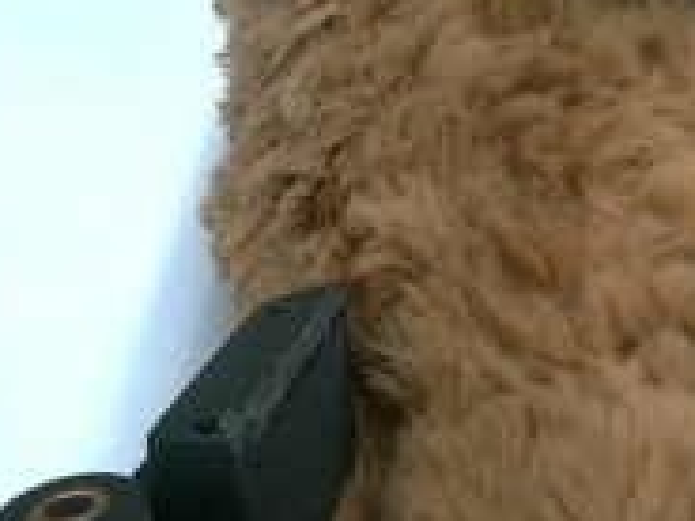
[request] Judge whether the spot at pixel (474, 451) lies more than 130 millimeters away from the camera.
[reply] nope
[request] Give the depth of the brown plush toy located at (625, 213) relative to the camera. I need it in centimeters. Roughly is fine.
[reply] Close to 10 centimeters.
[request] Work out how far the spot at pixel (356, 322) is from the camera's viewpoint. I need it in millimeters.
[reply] I'd estimate 95 millimeters.
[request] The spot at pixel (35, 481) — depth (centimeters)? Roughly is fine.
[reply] 20 centimeters from the camera.
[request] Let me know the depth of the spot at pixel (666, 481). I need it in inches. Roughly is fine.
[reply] Looks like 3 inches.
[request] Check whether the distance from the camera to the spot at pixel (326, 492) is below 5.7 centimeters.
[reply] nope
